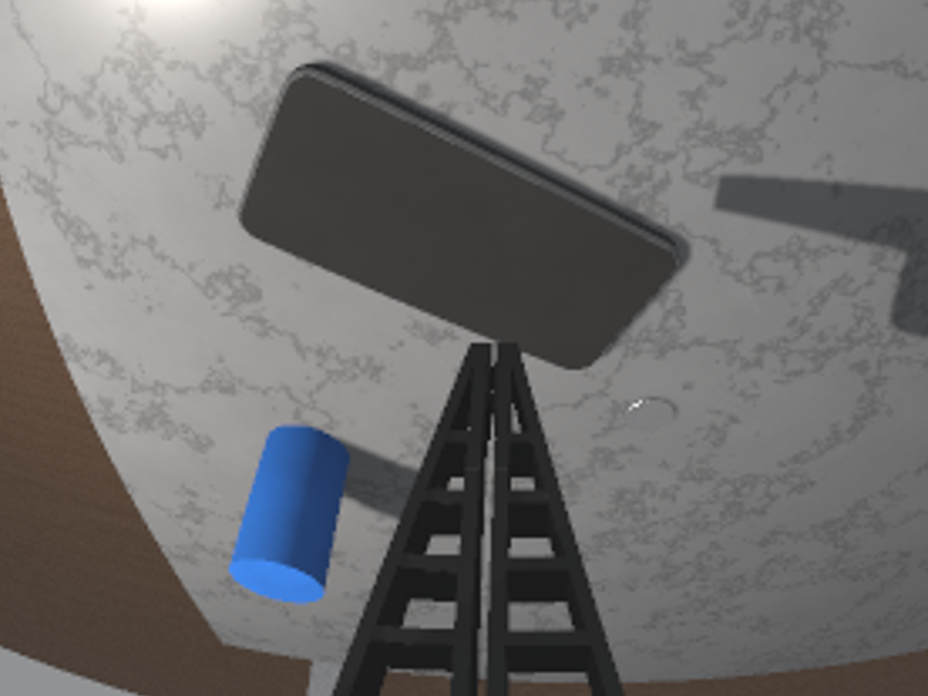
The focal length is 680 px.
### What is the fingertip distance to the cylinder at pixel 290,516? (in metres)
around 0.19 metres

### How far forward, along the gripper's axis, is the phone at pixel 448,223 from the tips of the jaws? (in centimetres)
around 8 centimetres

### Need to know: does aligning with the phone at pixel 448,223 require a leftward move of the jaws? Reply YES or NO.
YES

